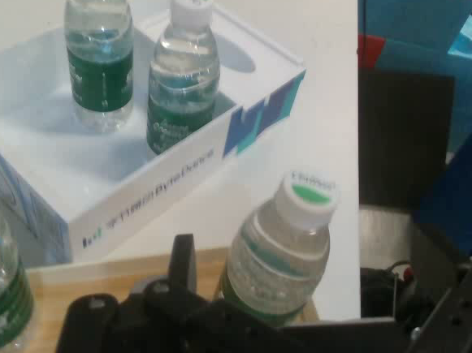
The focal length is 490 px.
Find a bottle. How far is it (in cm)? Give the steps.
Position in the image: (99, 28)
Opposite edges: (67, 47), (132, 47)
Apparent size = 132 − 67 = 65 px
Real size ≈ 5.7 cm
Distance from the camera = focal length × real size / apparent size = 490 × 5.7 / 65 = 43.0 cm
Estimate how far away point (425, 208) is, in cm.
126.8
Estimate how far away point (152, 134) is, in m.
0.45
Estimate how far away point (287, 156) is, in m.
0.53
